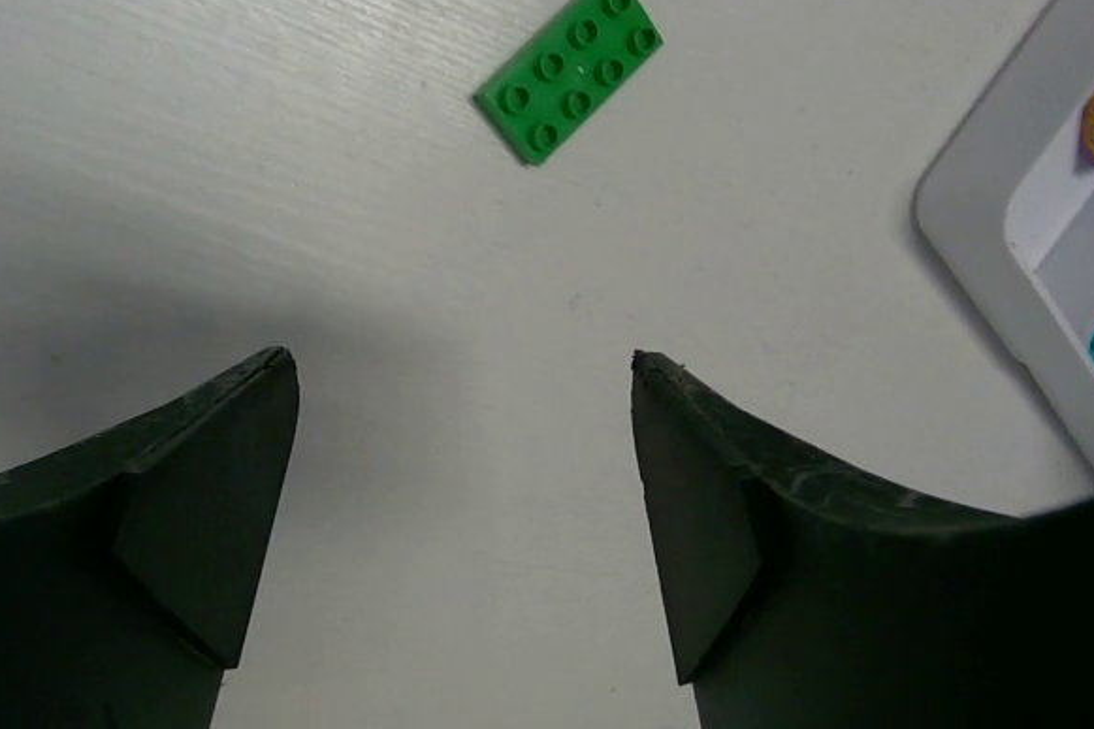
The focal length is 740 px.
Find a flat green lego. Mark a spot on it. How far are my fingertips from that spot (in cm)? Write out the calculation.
Where the fingertips would meet: at (461, 367), depth ≈ 14.9 cm
Flat green lego: at (569, 66), depth ≈ 24.4 cm
Ahead = object depth − fingertip depth = 24.4 − 14.9 = 9.5 cm
Right of the fingertips ≈ 3.2 cm
Down from the fingertips ≈ -8.9 cm
Distance = √(ahead² + right² + down²) = √(9.5² + 3.2² + (-8.9)²) = 13.4 cm
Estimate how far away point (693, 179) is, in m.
0.286
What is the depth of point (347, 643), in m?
0.278
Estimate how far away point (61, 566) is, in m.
0.069
